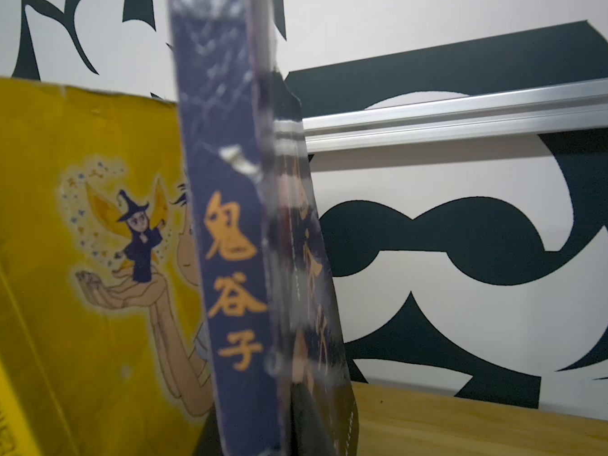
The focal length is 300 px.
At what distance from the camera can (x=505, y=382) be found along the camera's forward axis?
325 millimetres

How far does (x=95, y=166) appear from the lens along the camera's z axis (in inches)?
3.43

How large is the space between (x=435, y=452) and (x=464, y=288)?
0.506 feet

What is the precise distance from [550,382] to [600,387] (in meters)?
0.037

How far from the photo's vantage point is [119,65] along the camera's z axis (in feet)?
1.082

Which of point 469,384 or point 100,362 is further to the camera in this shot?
point 469,384

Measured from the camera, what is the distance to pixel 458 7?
0.256m

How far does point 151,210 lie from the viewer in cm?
10.1

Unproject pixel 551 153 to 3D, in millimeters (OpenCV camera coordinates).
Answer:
(201, -58, 270)

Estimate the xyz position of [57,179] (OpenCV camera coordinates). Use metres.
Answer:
(-0.068, -0.012, 0.077)

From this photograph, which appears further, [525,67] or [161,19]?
[161,19]

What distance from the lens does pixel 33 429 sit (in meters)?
0.064

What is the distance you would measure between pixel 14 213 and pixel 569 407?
437mm

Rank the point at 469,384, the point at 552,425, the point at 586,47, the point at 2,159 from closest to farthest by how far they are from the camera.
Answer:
the point at 2,159 → the point at 552,425 → the point at 586,47 → the point at 469,384

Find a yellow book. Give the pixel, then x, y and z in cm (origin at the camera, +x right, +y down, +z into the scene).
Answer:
[25,231], at (-6.9, 0.1, 6.9)

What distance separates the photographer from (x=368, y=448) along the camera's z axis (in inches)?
7.93

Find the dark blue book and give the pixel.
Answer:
(232, 279)

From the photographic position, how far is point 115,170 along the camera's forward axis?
92 mm

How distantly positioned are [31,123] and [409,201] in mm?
288
